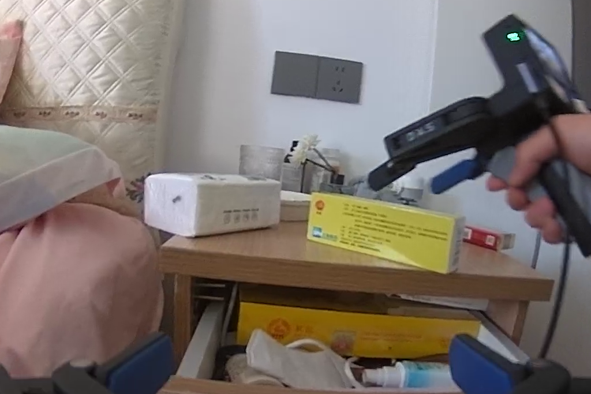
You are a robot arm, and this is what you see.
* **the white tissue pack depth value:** 40.6 centimetres
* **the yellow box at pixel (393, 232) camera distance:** 40.6 centimetres
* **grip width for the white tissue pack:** 6.0 centimetres
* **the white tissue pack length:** 15.6 centimetres
